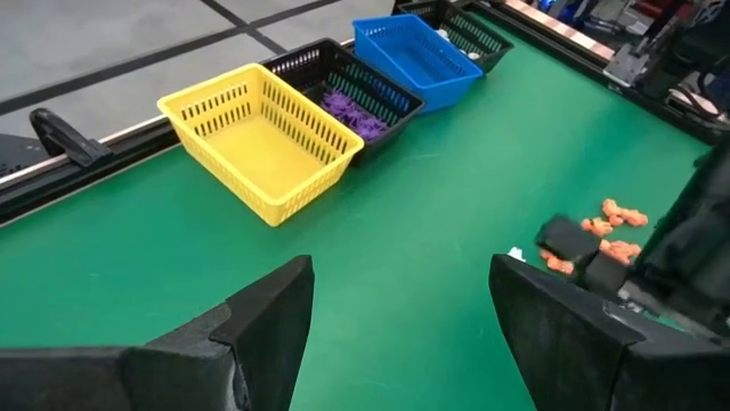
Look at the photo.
Camera view: the yellow bin at 265,145 left or right of the gripper? Left
How far is the yellow bin at 265,145 beyond where the jaws currently end, along the gripper axis? Roughly 27.2 cm
